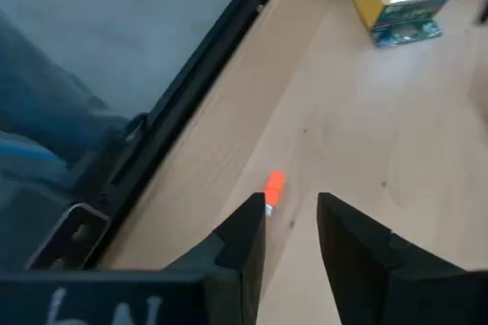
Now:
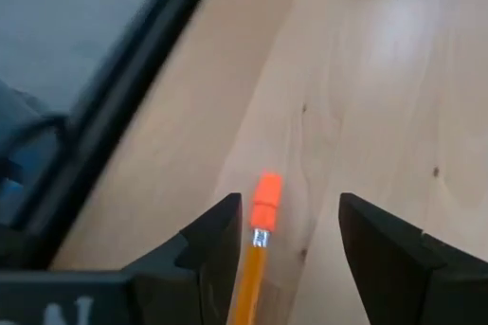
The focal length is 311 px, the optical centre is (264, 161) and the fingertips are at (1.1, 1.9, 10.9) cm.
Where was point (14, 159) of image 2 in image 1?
[123, 143]
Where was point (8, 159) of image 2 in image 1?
[124, 140]
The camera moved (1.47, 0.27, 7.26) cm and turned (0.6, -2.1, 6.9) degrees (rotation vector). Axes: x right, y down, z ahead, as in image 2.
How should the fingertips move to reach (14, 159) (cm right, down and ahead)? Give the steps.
In image 1: (123, 143)
Lens distortion: small
Without the rotation = (123, 143) rotated by (-0.6, 2.1, -6.9) degrees = (136, 163)
Disparity in x = 136 - 14 = 122 px
Pixels from centre = 136 - 264 = -128 px
Depth = (focal length × move right - pixels from centre × move ahead) / disparity = (311 × 1.47 - (-128) × 7.26) / 122 = (457.17 - (-929.28)) / 122 = 1386.45 / 122 = 11.4 cm
Right of the camera = (x - centre x) × depth / focal length = (14 - 264) × 11.4 / 311 = -9.2 cm
Down from the camera = (y - centre y) × depth / focal length = (159 - 161) × 11.4 / 311 = -0.1 cm
Offset = (right, down, depth) - fingertips = (-9.2, -0.1, 11.4) - (1.1, 1.9, 10.9) = (-10.3, -2.0, 0.5) cm
Between the fingers? no
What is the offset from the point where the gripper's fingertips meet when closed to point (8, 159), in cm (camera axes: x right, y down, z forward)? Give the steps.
In image 1: (124, 140)
Lens distortion: small
Without the rotation = (124, 140) rotated by (-0.6, 2.1, -6.9) degrees = (136, 160)
Disparity in x = 136 - 8 = 128 px
Pixels from centre = 136 - 264 = -128 px
Depth = (focal length × move right - pixels from centre × move ahead) / disparity = (311 × 1.47 - (-128) × 7.26) / 128 = (457.17 - (-929.28)) / 128 = 1386.45 / 128 = 10.8 cm
Right of the camera = (x - centre x) × depth / focal length = (8 - 264) × 10.8 / 311 = -8.9 cm
Down from the camera = (y - centre y) × depth / focal length = (159 - 161) × 10.8 / 311 = -0.1 cm
Offset = (right, down, depth) - fingertips = (-8.9, -0.1, 10.8) - (1.1, 1.9, 10.9) = (-10.0, -2.0, -0.1) cm
Between the fingers? no
